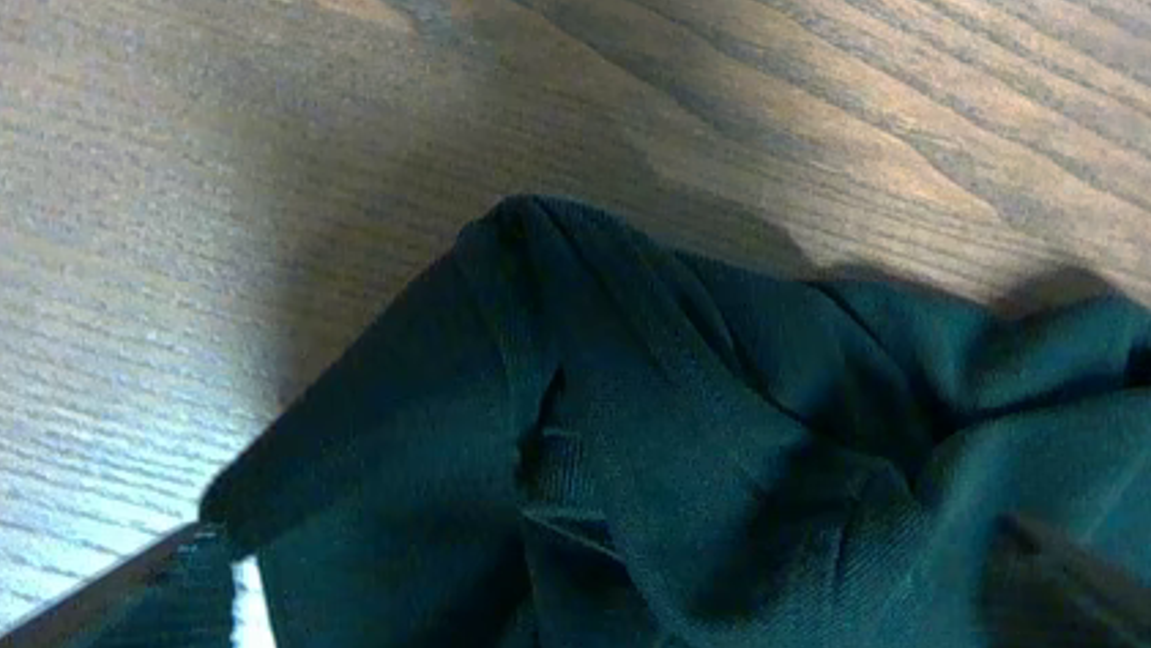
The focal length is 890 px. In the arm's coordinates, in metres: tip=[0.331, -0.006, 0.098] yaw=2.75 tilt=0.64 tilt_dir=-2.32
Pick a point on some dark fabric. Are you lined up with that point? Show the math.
Dark fabric: pixel (627, 493)
Spot straight below the gripper: (472, 470)
Error right in the image ≈ 0.033 m
Error up in the image ≈ -0.006 m
Image right, in the arm's axes = (cos(yaw), sin(yaw)) = (cos(2.75), sin(2.75)) = (-0.924, 0.382)
Image up, in the arm's axes = (-sin(yaw), cos(yaw)) = (-0.382, -0.924)
Move = error right · image right + error up · image up = 0.033 · (-0.924, 0.382) + (-0.006) · (-0.382, -0.924) = (-0.028, 0.018) m
New position = tip + move = (0.331, -0.006) + (-0.028, 0.018) = (0.303, 0.012) m
Length of the move = √((-0.028)² + 0.018²) = 0.033 m
Lined up (within 0.02 m)? 0.033 ≥ 0.02, so no
